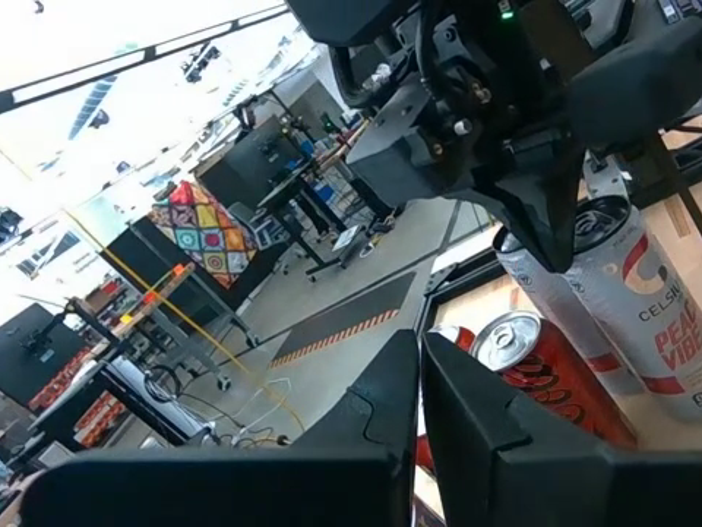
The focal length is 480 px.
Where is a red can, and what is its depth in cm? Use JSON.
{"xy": [522, 346], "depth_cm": 29.4}
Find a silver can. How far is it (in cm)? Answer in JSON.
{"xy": [623, 277], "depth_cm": 26.8}
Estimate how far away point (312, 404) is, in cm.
280.8
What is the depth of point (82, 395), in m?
2.904
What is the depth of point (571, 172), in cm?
24.9
